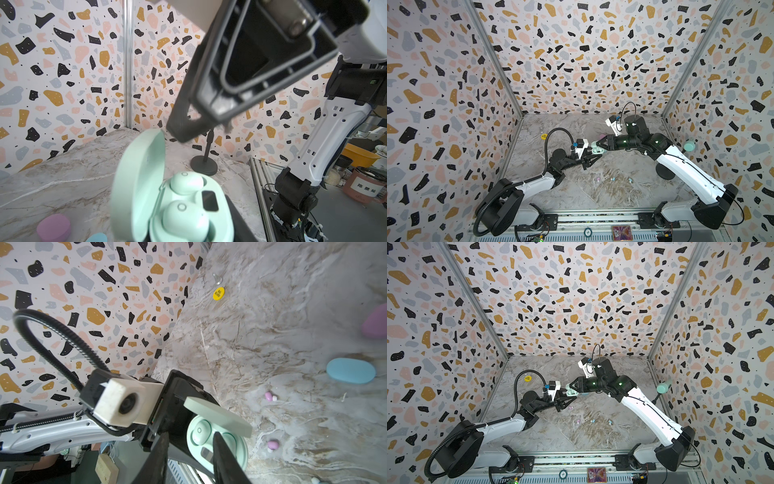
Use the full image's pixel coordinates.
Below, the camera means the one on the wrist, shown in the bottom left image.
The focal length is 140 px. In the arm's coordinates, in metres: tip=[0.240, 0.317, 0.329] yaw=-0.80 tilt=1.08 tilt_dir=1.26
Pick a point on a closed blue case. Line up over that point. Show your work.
Closed blue case: at (350, 370)
Going straight down, the gripper lands at: (279, 429)
Gap right in the image ≈ 0.142 m
Gap up in the image ≈ 0.092 m
Image right, in the arm's axes = (cos(yaw), sin(yaw)) = (cos(-0.80), sin(-0.80)) = (0.697, -0.717)
Image up, in the arm's axes = (-sin(yaw), cos(yaw)) = (0.717, 0.697)
Move = gap right · image right + gap up · image up = 0.142 · (0.697, -0.717) + 0.092 · (0.717, 0.697) = (0.165, -0.038) m
New position = tip + move = (0.240, 0.317) + (0.165, -0.038) = (0.405, 0.279) m
Distance to move = √(0.165² + (-0.038)²) = 0.169 m
Lined up to begin with (within 0.02 m)? 0.169 ≥ 0.02, so no
